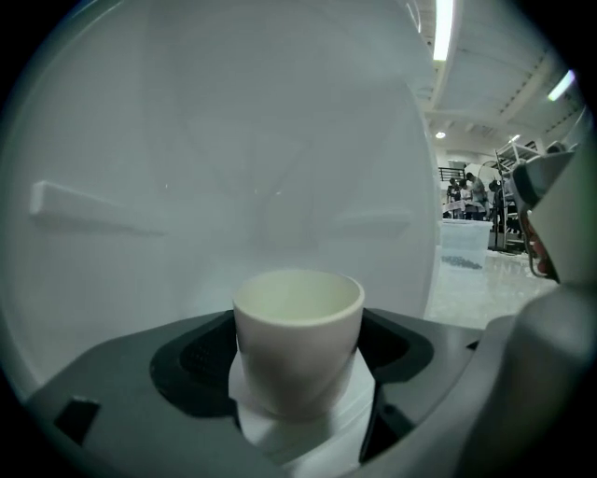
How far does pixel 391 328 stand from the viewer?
72mm

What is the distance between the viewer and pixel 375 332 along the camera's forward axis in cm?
8.2
